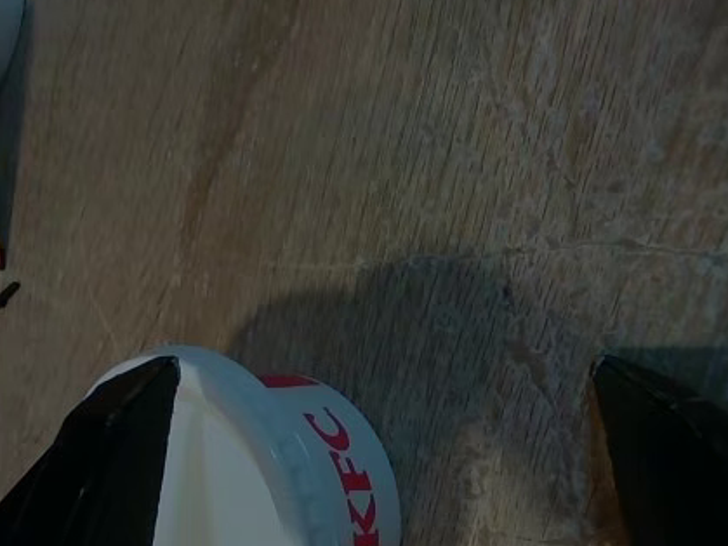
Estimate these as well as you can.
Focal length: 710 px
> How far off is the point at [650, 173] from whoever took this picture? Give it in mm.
That's 107 mm.
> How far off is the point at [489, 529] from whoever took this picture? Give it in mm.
That's 119 mm.
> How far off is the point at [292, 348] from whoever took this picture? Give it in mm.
That's 148 mm.
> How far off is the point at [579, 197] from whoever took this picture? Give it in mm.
That's 113 mm.
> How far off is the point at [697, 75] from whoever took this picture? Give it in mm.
That's 104 mm.
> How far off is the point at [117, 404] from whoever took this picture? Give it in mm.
That's 88 mm.
